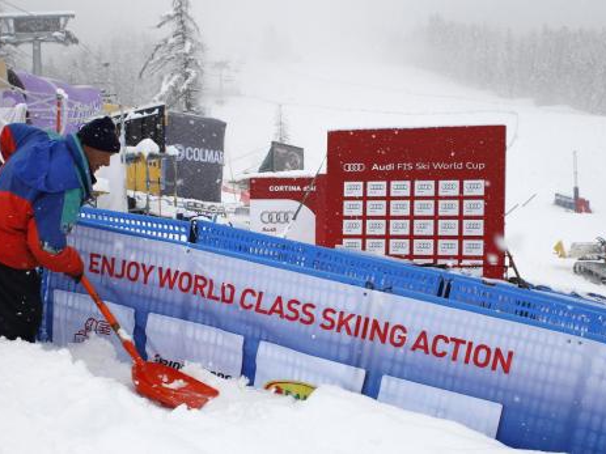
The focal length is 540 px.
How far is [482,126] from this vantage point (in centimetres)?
629

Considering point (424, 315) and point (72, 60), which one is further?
point (72, 60)

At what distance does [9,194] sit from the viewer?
3.46m

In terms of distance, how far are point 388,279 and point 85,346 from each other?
2368 millimetres

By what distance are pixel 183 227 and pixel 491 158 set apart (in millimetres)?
3841

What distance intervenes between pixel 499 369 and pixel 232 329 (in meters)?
1.84

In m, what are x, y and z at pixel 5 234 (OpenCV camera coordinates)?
(-1.88, 0.05, 3.50)

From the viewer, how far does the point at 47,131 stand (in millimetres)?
3882

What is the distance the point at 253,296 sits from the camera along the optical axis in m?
3.84

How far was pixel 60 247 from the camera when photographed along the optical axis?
350 cm

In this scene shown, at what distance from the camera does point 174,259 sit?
4.04m

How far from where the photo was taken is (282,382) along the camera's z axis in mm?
3704

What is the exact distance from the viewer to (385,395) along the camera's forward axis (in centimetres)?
355

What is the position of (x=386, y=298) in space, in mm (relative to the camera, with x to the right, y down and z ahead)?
(558, 478, 3570)

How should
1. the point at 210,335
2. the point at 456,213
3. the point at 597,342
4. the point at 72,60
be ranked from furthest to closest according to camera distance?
the point at 72,60 > the point at 456,213 > the point at 210,335 > the point at 597,342

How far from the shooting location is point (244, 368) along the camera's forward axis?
385cm

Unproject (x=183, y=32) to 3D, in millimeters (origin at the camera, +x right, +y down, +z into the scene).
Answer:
(-8569, -14069, 39347)

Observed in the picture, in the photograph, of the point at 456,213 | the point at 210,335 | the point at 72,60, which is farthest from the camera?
the point at 72,60

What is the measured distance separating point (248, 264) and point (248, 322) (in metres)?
0.41

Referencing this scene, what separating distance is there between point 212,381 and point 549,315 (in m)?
2.54

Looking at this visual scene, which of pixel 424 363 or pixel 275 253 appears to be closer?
pixel 424 363

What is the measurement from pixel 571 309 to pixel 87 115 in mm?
18598

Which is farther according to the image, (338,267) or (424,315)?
(338,267)
